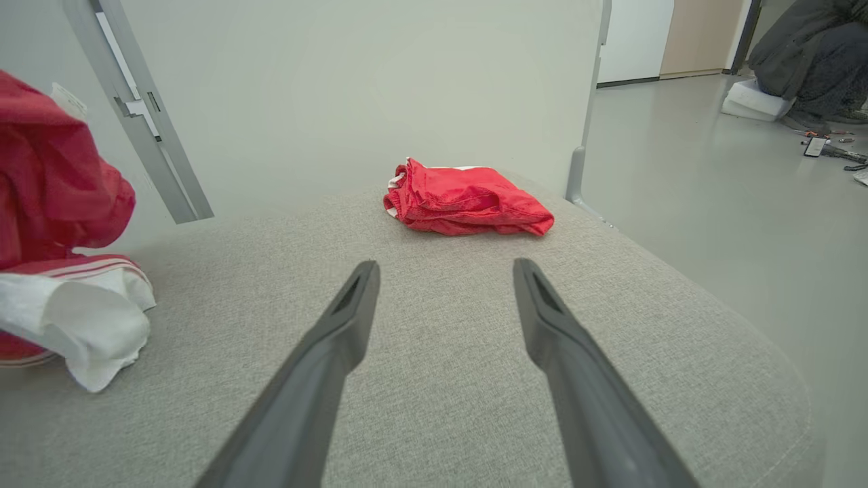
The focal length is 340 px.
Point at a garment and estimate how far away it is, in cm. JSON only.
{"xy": [447, 200], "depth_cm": 32.4}
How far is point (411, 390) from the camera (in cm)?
20.9
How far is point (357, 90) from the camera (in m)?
0.692
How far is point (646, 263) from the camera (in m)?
0.311
